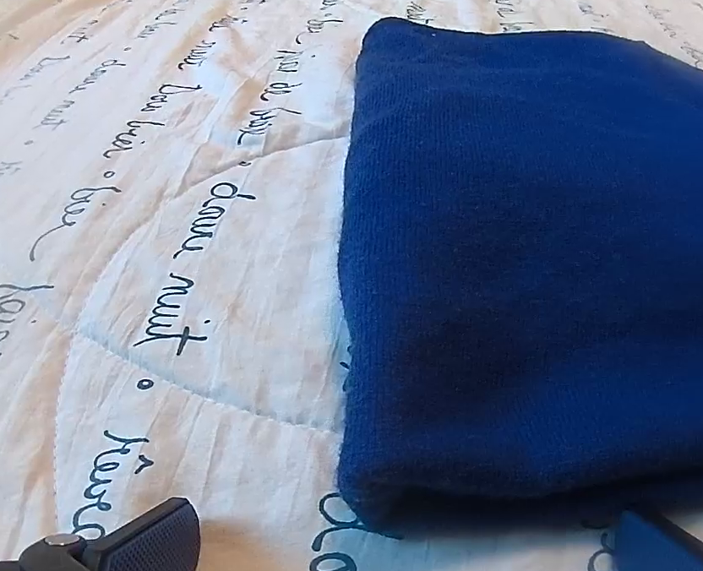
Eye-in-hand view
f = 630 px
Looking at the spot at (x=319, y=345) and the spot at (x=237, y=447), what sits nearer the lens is the spot at (x=237, y=447).
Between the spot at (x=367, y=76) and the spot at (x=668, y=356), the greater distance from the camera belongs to the spot at (x=367, y=76).
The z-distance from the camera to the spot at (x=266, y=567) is 0.135 metres.
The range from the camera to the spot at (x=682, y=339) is 0.151 metres.
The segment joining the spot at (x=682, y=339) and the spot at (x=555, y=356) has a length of 0.037 metres.
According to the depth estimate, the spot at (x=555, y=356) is 0.150 metres from the camera.
